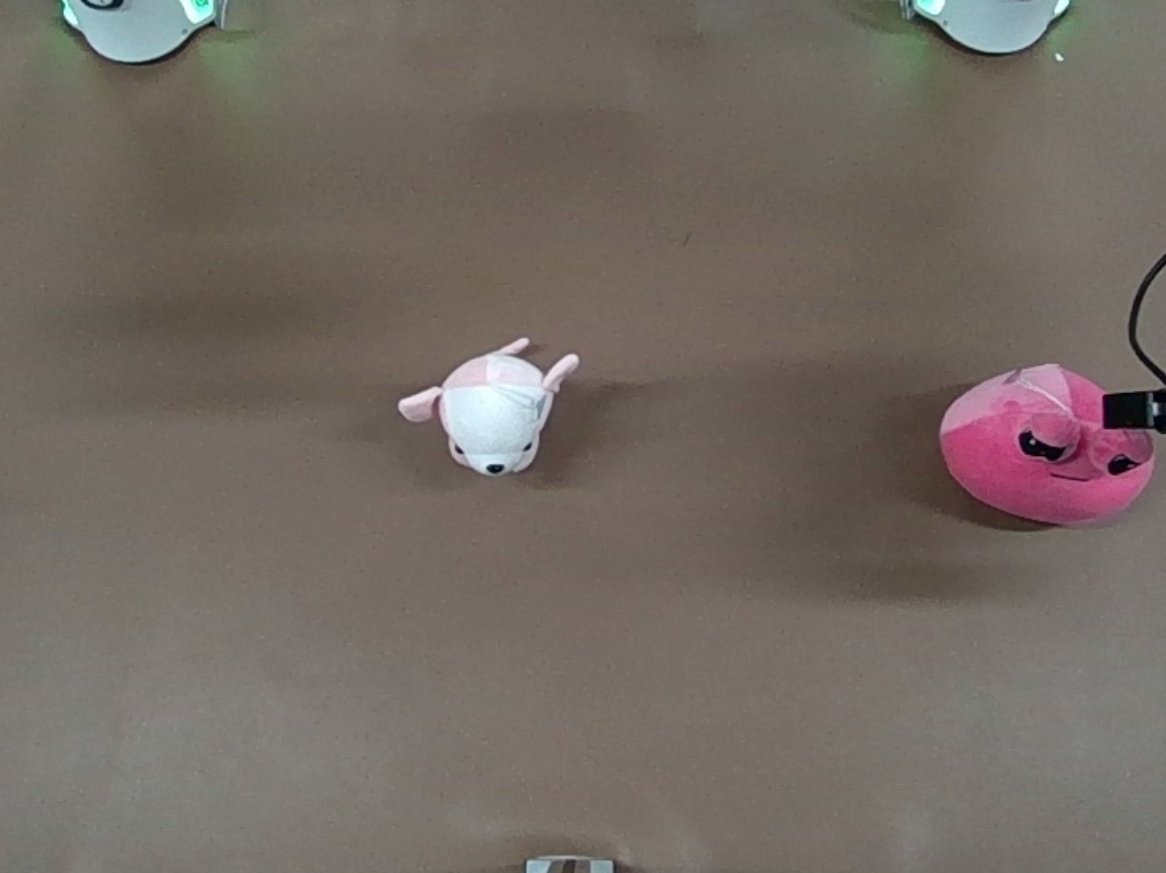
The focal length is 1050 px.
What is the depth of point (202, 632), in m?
1.052
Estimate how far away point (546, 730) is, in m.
1.013
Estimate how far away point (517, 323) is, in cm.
116.2
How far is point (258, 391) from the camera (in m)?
1.144
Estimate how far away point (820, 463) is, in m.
1.102
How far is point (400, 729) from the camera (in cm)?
101.5
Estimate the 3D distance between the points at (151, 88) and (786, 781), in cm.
106.6
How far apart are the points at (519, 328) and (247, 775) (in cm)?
52.8
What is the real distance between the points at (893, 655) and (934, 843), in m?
0.170
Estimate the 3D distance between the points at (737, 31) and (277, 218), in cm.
60.5
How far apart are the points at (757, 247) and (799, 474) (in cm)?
26.9
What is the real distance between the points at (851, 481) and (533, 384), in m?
0.367
